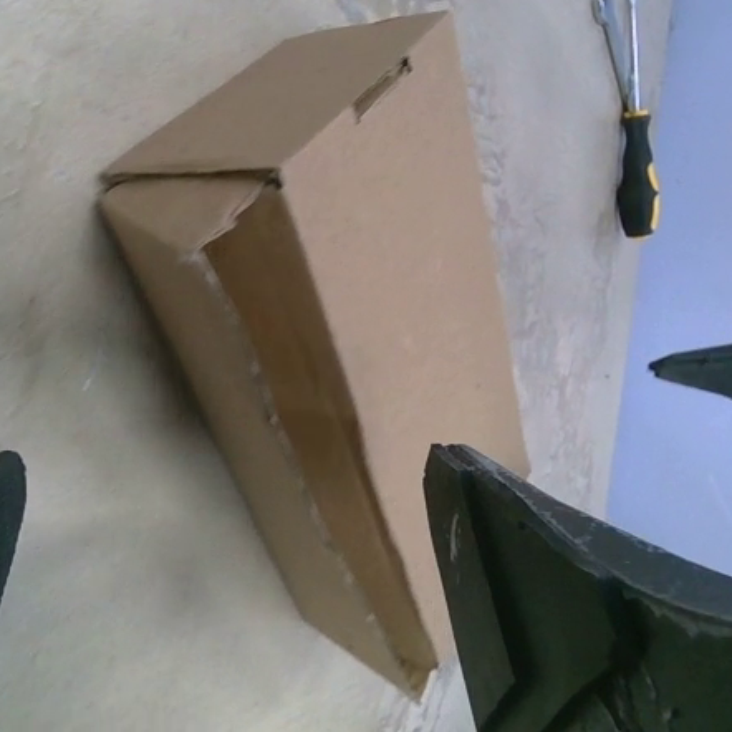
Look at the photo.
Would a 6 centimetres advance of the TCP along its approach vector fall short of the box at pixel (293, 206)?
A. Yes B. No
B.
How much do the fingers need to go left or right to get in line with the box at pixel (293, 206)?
Right: 0.5 inches.
